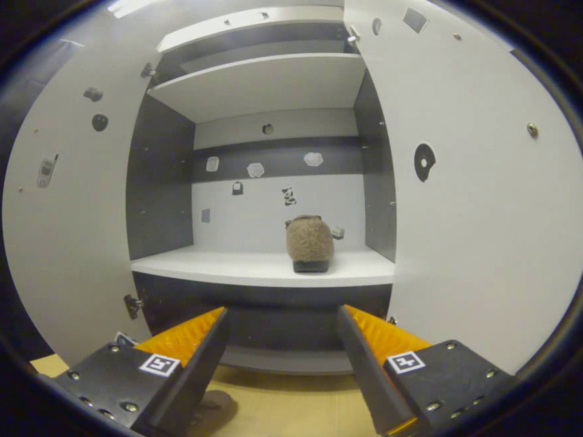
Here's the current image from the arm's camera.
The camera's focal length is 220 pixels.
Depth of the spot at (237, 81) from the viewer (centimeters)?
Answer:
38.6 cm
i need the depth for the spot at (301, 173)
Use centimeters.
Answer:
56.3 cm
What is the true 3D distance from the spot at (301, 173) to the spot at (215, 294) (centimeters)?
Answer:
47.0 cm
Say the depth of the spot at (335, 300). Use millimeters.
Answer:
533 mm
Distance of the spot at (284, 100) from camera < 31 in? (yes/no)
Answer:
yes
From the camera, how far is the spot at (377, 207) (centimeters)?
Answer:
42.8 cm
